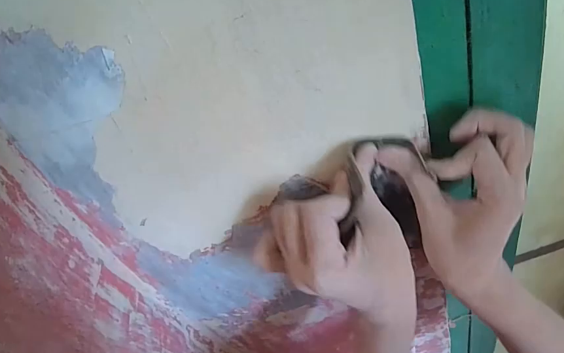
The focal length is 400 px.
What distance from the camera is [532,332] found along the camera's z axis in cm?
26.7

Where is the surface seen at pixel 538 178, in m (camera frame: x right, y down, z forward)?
(0.259, -0.006, 0.354)

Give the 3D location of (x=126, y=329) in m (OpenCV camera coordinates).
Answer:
(-0.143, 0.121, 0.316)

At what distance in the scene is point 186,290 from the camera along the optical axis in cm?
38.5

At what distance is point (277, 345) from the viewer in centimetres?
50.4

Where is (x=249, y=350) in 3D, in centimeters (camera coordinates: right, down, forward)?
(-5.1, 22.0, 49.1)

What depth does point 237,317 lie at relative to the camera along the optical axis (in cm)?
43.2

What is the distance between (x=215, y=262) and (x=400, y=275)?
168 millimetres

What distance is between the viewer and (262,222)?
32.9 cm

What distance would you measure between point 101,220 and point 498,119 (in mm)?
312

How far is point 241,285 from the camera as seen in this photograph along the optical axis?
39.1cm

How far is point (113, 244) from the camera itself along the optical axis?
0.33 m

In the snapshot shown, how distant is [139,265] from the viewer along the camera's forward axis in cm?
35.3

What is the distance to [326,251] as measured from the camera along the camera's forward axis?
0.26 metres
